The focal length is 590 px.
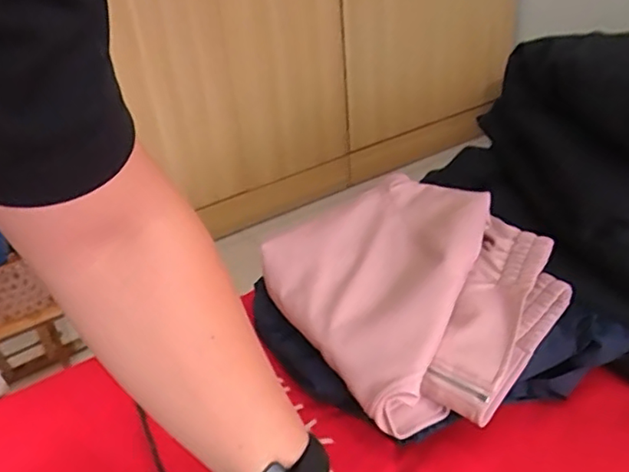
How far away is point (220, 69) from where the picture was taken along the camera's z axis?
1.489 meters

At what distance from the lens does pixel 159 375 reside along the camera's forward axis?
1.170 feet

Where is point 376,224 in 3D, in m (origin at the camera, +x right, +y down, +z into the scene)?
(0.076, -0.014, 0.726)

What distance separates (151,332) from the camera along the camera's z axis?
0.349 meters

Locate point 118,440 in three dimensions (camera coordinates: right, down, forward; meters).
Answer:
(-0.209, 0.217, 0.628)

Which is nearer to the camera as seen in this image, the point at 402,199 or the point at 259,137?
the point at 402,199

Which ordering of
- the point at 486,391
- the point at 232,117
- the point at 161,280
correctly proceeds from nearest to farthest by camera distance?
the point at 161,280 → the point at 486,391 → the point at 232,117

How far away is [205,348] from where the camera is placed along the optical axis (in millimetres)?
354

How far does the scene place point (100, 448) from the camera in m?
0.630

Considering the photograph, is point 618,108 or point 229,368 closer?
point 229,368

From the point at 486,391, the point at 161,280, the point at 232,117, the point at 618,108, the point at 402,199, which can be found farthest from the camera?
the point at 232,117

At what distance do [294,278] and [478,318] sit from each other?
0.209 metres

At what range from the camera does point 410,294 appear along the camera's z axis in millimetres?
614

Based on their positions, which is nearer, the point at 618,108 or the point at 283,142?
the point at 618,108

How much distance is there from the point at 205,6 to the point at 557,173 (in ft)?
3.292

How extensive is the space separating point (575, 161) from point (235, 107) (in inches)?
39.72

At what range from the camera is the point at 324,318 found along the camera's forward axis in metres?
0.648

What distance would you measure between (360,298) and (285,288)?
103mm

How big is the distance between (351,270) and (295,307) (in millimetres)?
80

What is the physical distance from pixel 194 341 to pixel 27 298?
1000mm

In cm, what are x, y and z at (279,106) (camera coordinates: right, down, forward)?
(-9.7, -36.0, 164.0)

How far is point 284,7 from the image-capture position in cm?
151.8

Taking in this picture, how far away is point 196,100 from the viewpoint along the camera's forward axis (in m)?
1.471
